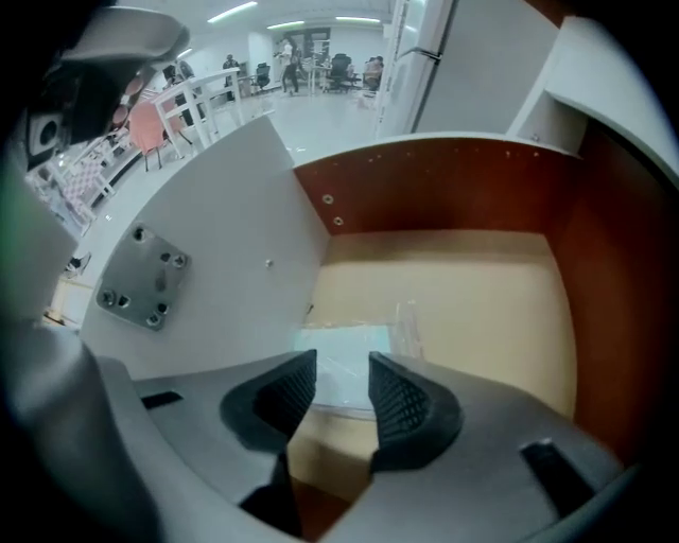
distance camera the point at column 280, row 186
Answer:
Its depth is about 13.2 cm.
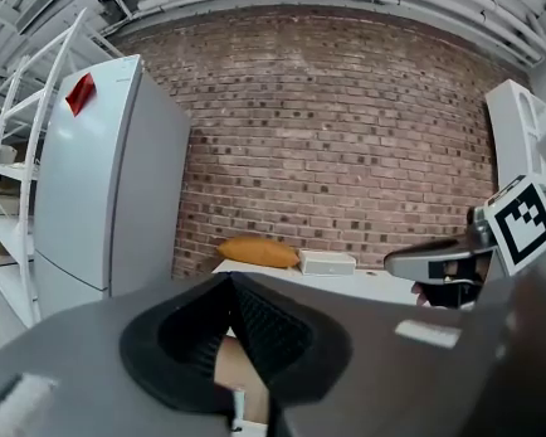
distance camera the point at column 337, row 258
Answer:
Its depth is about 93.3 cm.
